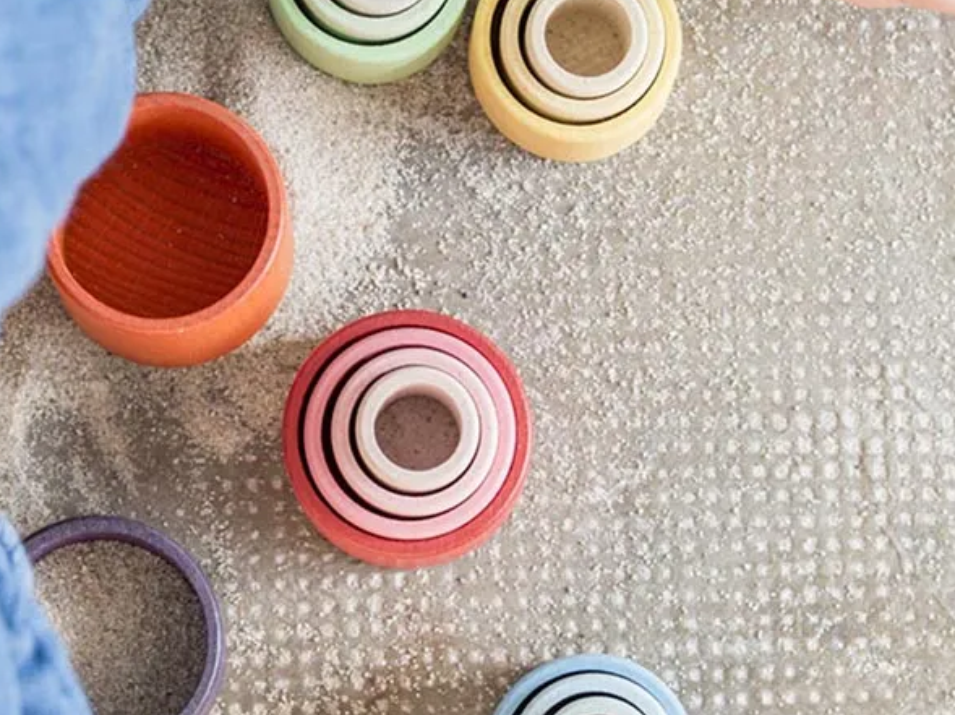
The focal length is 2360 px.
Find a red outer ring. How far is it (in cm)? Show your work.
Location: (381, 543)
Edges: (388, 313), (414, 566)
Size in the image = √((414 − 388)² + (566 − 313)²) = 254 px
Physical size ≈ 6.5 cm
Distance = focal length × physical size / size in the image = 2360 × 6.5 / 254 = 60.4 cm
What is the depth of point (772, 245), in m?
0.647
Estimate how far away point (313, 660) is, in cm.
62.7
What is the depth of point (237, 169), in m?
0.626
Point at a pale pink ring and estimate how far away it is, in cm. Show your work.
Location: (355, 506)
Edges: (381, 535), (430, 328)
Size in the image = √((430 − 381)² + (535 − 328)²) = 213 px
Physical size ≈ 5.5 cm
Distance = focal length × physical size / size in the image = 2360 × 5.5 / 213 = 60.9 cm
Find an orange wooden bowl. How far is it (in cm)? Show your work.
Location: (177, 235)
Edges: (138, 362), (219, 106)
Size in the image = √((219 − 138)² + (362 − 106)²) = 269 px
Physical size ≈ 7.1 cm
Distance = focal length × physical size / size in the image = 2360 × 7.1 / 269 = 62.3 cm
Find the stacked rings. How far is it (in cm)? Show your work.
Location: (372, 477)
Edges: (404, 312), (407, 565)
Size in the image = √((407 − 404)² + (565 − 312)²) = 253 px
Physical size ≈ 6.5 cm
Distance = focal length × physical size / size in the image = 2360 × 6.5 / 253 = 60.6 cm
